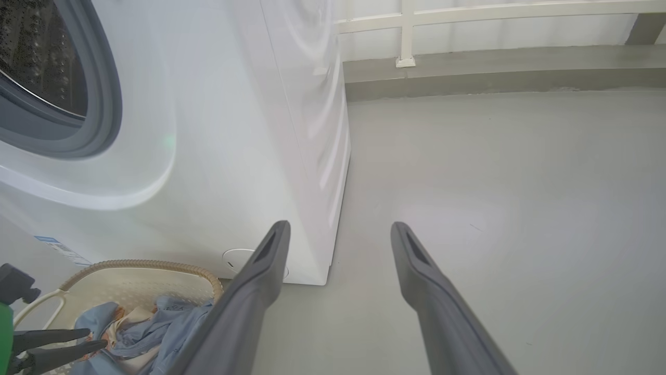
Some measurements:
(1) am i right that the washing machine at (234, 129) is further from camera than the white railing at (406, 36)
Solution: nope
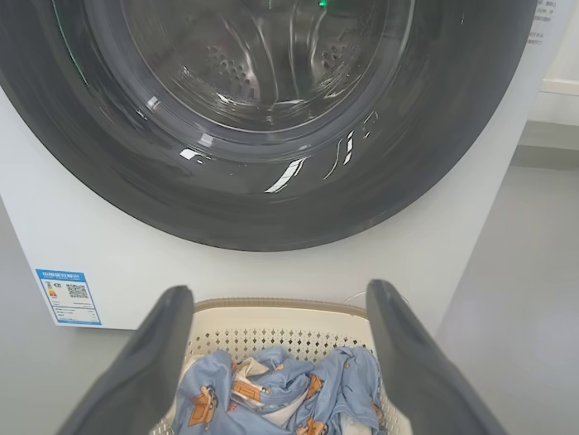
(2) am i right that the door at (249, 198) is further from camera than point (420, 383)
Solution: yep
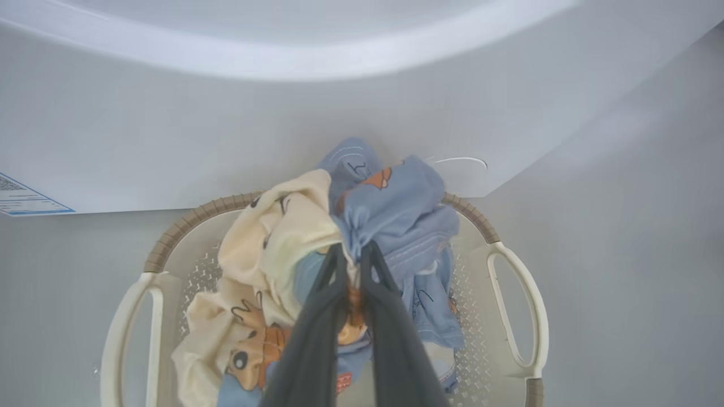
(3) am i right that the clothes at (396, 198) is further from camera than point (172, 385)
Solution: nope
